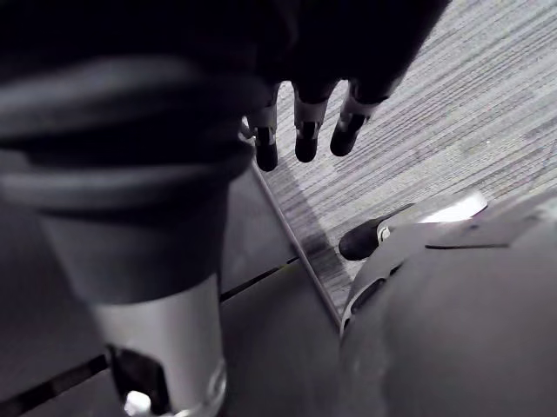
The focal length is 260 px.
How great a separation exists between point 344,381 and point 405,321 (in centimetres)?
5.1

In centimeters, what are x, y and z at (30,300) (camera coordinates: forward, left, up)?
(13.6, 12.5, -4.2)

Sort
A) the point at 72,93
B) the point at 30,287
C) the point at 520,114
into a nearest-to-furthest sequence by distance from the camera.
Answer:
the point at 72,93 → the point at 30,287 → the point at 520,114

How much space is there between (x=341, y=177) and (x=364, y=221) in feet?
0.371

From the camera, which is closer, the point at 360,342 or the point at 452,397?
the point at 452,397

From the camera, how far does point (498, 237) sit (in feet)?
0.414

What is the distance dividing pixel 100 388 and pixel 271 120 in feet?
0.545

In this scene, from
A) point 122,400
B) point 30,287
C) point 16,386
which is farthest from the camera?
point 30,287

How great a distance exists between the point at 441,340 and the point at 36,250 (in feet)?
0.676

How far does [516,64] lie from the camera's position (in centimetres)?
49.5

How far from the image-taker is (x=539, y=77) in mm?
485

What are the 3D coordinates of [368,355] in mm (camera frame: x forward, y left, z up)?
(134, -49, -70)

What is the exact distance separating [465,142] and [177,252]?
2.111 ft

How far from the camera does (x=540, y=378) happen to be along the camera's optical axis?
74 mm

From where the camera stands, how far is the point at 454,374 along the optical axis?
9.2cm

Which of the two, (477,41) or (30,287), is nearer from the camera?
(30,287)

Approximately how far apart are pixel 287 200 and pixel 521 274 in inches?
21.76

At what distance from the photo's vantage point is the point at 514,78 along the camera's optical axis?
0.498m

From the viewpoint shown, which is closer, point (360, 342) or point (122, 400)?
point (122, 400)

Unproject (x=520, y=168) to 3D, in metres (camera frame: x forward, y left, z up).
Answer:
(0.506, -0.482, 0.099)

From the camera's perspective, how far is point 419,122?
1.808ft

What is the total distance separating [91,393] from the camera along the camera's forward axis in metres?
0.132

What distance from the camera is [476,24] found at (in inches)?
20.16
